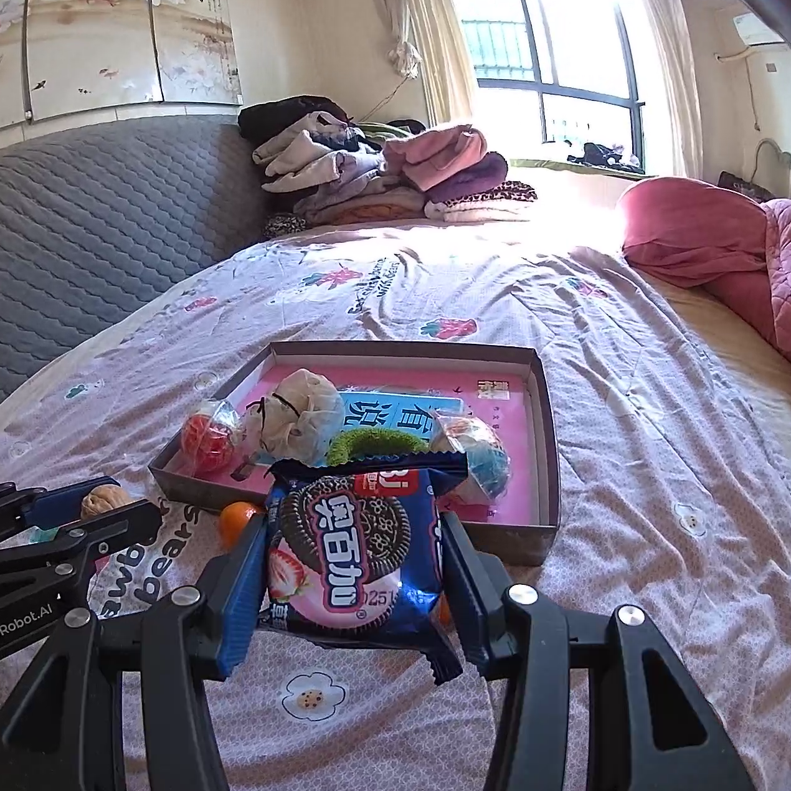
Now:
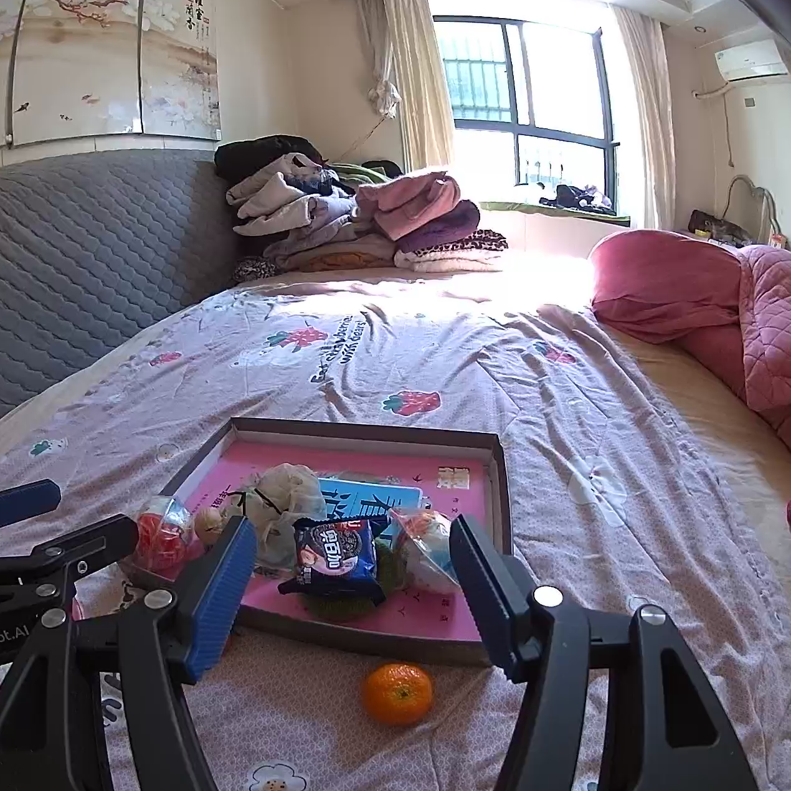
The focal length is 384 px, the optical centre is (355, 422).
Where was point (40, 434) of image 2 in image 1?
[75, 379]
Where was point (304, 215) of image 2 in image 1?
[333, 170]
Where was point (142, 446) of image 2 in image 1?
[181, 377]
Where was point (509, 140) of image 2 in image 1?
[534, 99]
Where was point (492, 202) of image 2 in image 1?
[519, 160]
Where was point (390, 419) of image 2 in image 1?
[428, 340]
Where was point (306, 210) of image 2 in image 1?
[334, 165]
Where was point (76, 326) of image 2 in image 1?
[109, 282]
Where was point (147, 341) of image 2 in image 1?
[182, 291]
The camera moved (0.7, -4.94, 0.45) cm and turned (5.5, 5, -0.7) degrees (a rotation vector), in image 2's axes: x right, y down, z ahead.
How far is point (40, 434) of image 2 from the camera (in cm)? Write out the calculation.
Same point in image 1: (75, 379)
Lens distortion: too large to triangulate
Depth by eye ≈ 46.4 cm
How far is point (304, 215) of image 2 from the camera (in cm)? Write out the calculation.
Same point in image 1: (333, 170)
Lens distortion: too large to triangulate
Depth by eye ≈ 116.7 cm
